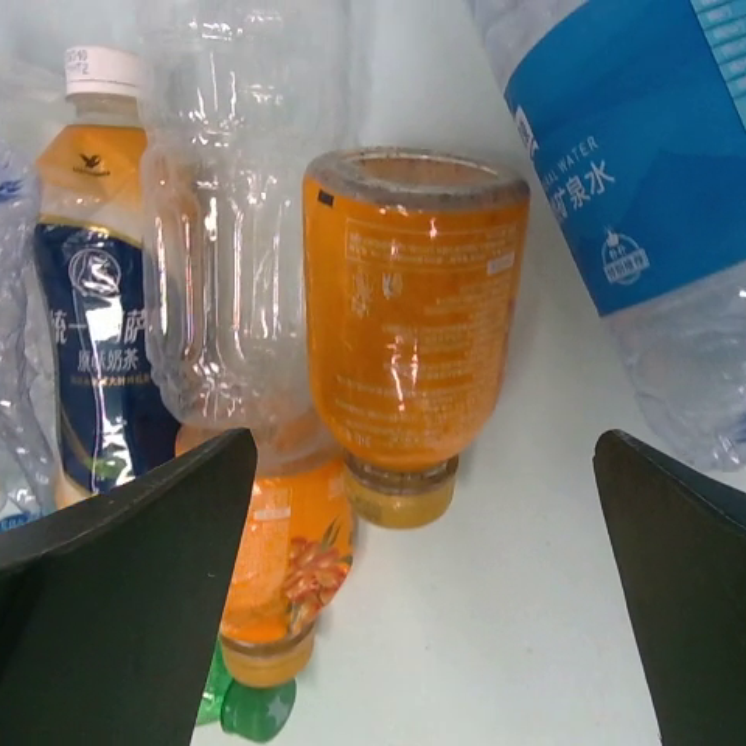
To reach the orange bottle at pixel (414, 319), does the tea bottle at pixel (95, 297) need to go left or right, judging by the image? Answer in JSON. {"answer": "right"}
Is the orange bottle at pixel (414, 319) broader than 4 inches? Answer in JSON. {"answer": false}
